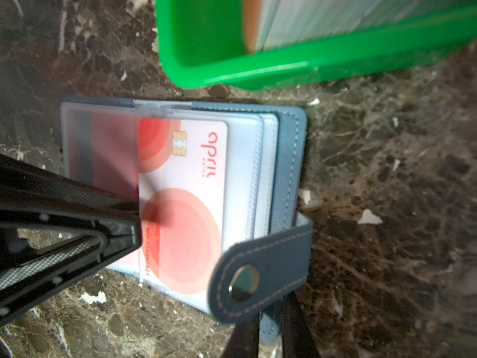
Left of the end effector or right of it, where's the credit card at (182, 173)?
Left, no doubt.
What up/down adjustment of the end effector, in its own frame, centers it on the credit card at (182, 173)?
Move 4.7 cm up.
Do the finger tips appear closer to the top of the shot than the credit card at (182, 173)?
No.
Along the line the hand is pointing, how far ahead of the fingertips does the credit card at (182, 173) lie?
3.1 cm along the approach axis.
